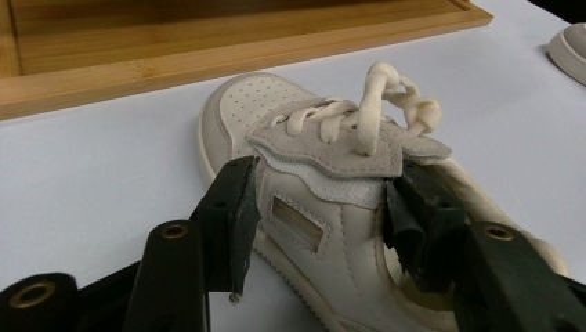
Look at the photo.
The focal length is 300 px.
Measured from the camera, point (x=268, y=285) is 5.1 inches away.
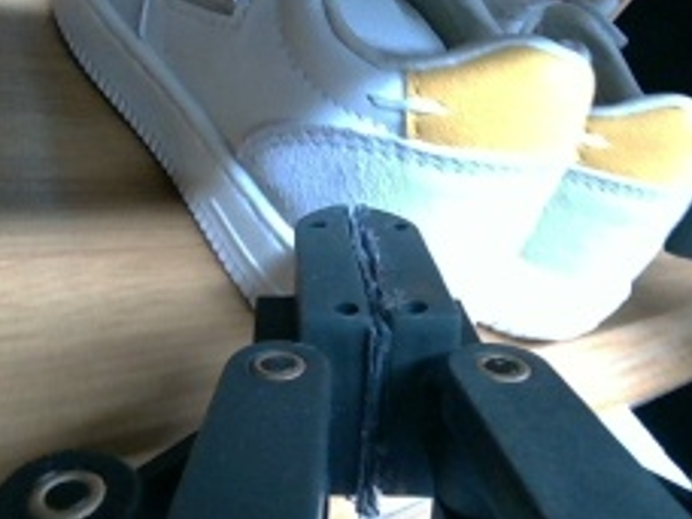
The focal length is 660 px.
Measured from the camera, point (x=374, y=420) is 3.2 inches away.
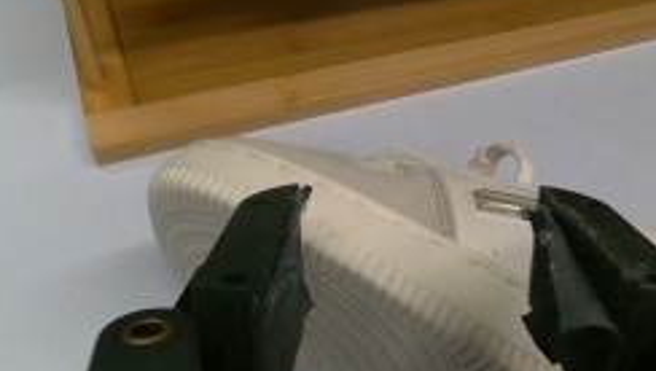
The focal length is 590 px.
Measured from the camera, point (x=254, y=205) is 3.8 inches away.
